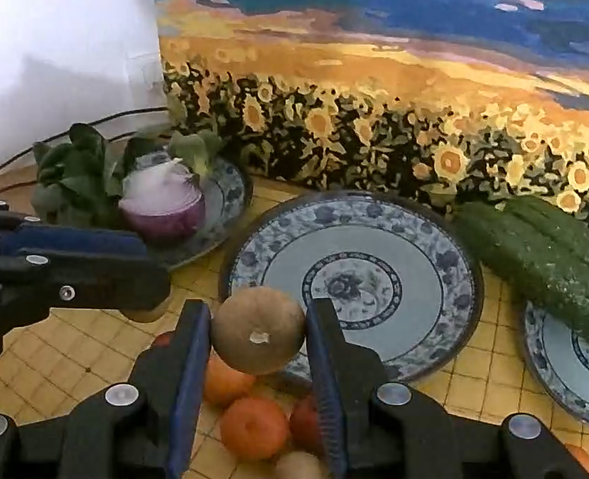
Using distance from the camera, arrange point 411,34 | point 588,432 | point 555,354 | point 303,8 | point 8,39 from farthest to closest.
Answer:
point 8,39 → point 303,8 → point 411,34 → point 555,354 → point 588,432

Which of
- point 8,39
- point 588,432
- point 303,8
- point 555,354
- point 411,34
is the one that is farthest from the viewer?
point 8,39

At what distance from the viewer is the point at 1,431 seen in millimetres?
62

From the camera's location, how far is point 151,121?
0.46 meters

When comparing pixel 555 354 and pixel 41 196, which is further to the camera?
pixel 41 196

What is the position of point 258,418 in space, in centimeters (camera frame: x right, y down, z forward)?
(-1.6, 9.0, 20.5)

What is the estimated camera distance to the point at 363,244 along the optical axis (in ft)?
1.06

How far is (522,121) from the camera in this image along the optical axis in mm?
270

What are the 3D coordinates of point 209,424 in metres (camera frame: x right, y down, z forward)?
(-0.047, 0.107, 0.231)

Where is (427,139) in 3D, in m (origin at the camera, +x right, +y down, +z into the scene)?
(0.101, -0.073, 0.312)

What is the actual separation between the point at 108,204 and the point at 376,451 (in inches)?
10.87

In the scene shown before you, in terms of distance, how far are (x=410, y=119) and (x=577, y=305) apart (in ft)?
0.59

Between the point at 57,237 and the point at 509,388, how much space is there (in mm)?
254

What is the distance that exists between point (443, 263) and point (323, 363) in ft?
0.75

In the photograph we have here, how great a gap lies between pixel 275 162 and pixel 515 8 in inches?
9.50

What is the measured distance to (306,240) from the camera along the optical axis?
327 mm

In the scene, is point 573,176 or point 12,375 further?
point 573,176

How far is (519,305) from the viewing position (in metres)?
0.28

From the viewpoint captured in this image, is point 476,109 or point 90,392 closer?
point 90,392

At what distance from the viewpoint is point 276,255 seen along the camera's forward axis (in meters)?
0.32

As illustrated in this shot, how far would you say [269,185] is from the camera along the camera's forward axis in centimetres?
39.5

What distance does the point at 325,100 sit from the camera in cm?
33.1

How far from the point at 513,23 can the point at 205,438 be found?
12.43 inches
